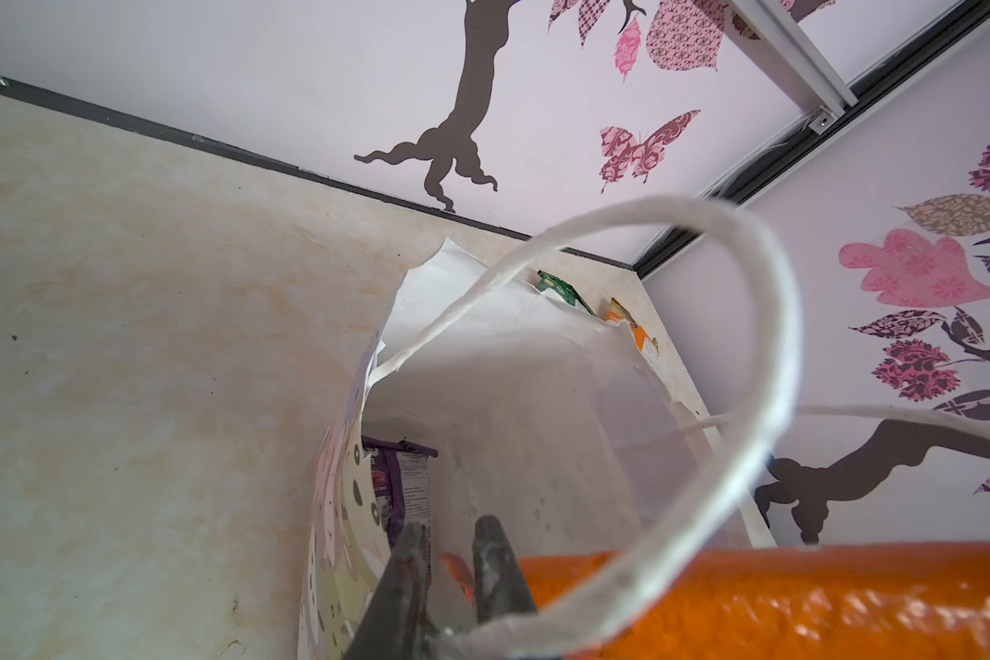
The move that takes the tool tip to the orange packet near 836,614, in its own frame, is 84mm right, 0mm down and 15mm back.
